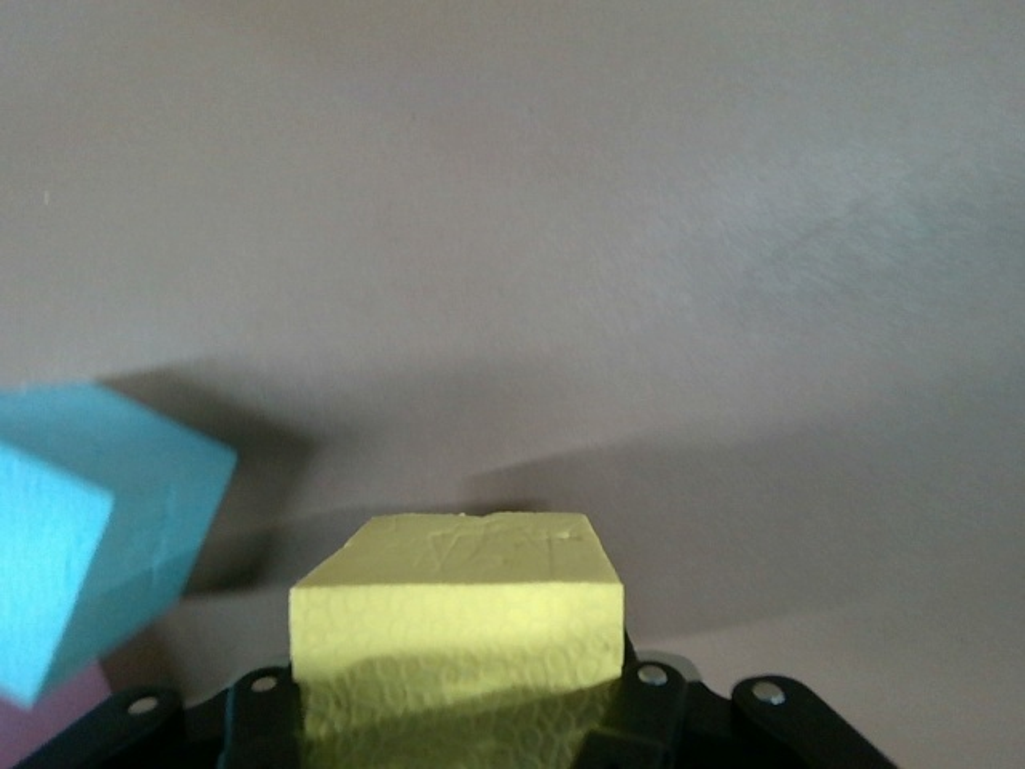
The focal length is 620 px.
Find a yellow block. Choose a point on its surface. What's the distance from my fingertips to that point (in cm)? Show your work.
Where the fingertips would meet: pixel (475, 612), depth ≈ 16.4 cm
Yellow block: pixel (457, 640), depth ≈ 10.5 cm
Ahead = object depth − fingertip depth = 10.5 − 16.4 = -5.9 cm
Right of the fingertips ≈ 0.1 cm
Down from the fingertips ≈ -1.7 cm
Total distance = √(ahead² + right² + down²) = √((-5.9)² + 0.1² + (-1.7)²) = 6.1 cm
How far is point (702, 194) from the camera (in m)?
0.199
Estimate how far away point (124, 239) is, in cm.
20.9
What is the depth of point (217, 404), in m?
0.212
